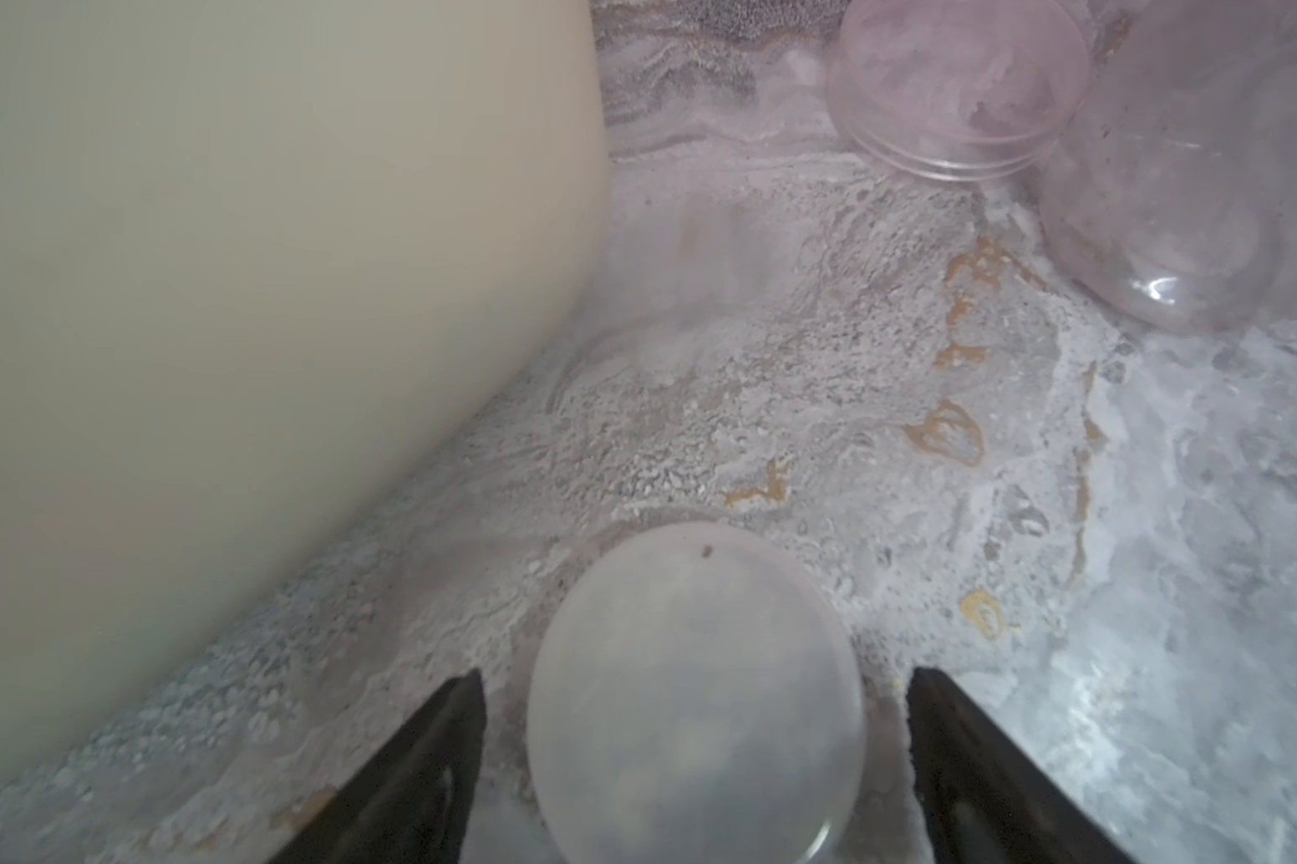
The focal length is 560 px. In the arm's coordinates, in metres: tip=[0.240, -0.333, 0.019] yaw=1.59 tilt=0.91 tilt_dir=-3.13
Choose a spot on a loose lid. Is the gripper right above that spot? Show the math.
Loose lid: at (696, 703)
Where the gripper would land: (697, 696)
Offset right in the image ≈ 0.000 m
Offset up in the image ≈ -0.001 m
Image right, in the arm's axes = (cos(yaw), sin(yaw)) = (cos(1.59), sin(1.59)) = (-0.019, 1.000)
Image up, in the arm's axes = (-sin(yaw), cos(yaw)) = (-1.000, -0.019)
Move = offset right × image right + offset up × image up = 0.000 × (-0.019, 1.000) + (-0.001) × (-1.000, -0.019) = (0.001, 0.000) m
New position = tip + move = (0.240, -0.333) + (0.001, 0.000) = (0.241, -0.333) m
Distance to move = √(0.001² + 0.000²) = 0.001 m
Lined up (within 0.02 m)? 0.001 < 0.02, so yes
